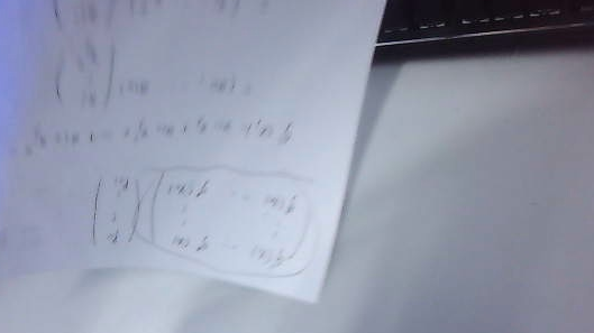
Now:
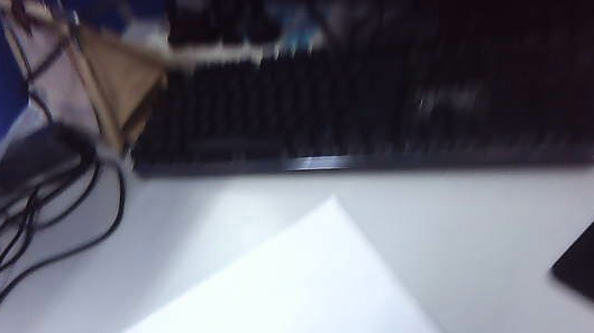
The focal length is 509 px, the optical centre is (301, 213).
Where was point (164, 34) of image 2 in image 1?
out of view
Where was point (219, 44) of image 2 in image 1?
out of view
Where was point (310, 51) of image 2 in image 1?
out of view
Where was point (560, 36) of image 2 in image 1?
out of view
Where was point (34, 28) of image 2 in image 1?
out of view
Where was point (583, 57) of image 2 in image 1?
out of view
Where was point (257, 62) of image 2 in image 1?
out of view
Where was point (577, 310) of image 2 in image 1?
out of view
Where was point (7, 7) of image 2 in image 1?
out of view
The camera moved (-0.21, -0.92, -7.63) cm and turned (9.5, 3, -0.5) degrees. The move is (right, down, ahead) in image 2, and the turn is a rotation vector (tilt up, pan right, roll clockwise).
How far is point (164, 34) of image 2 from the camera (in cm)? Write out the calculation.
In image 1: out of view, so can't triangulate
Estimated depth: about 65.9 cm
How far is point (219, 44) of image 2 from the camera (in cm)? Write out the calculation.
In image 1: out of view, so can't triangulate
Estimated depth: about 59.4 cm
